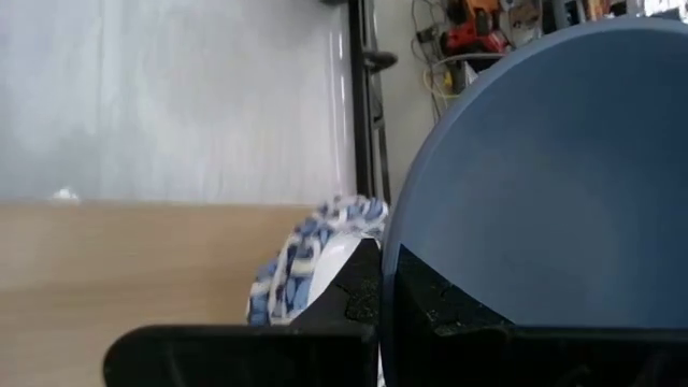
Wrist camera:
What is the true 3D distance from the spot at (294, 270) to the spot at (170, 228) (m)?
0.083 m
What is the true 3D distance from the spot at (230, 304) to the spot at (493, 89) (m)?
0.209 m
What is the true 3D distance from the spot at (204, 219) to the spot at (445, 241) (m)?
0.169 m
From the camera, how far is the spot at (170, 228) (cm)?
21.3 cm
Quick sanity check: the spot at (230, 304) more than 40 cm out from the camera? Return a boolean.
False
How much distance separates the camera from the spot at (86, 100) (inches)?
8.7 in
